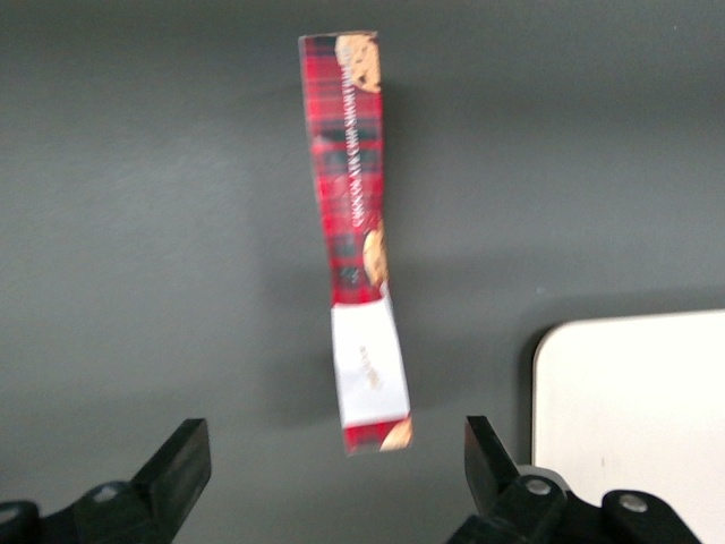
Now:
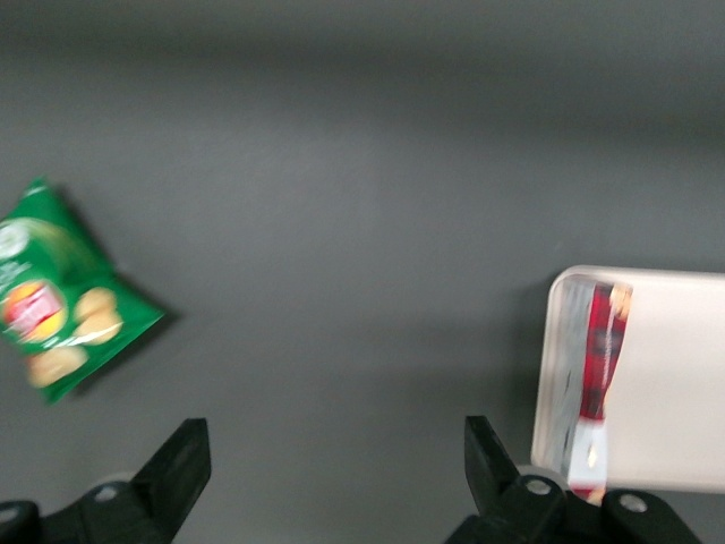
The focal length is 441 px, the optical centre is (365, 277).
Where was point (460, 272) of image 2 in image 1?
[419, 324]
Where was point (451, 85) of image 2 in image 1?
hidden
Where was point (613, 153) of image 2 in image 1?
[619, 125]
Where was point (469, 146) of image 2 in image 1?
[411, 135]
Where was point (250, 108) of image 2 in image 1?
[41, 105]
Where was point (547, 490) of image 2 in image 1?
on the gripper
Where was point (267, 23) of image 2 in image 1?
out of view
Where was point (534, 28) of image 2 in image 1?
out of view
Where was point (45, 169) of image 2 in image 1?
out of view
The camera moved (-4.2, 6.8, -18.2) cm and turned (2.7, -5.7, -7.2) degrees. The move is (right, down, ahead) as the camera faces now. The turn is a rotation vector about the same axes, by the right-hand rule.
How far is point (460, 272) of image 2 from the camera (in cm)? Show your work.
Same point in image 1: (419, 324)
Lens distortion: small
Without the rotation = (419, 324) rotated by (-2.7, 5.7, 7.2) degrees = (457, 355)
Shift in y = 355 - 272 = 83 px
Pixels from centre = 355 - 277 = 78 px
Depth = (focal length × move down - pixels from centre × move ahead) / shift = (441 × 6.8 - 78 × (-18.2)) / 83 = (2998.8 - (-1419.6)) / 83 = 4418.4 / 83 = 53.2 cm
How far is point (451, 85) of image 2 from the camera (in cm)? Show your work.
Same point in image 1: hidden, so can't triangulate
Depth ≈ 50.3 cm
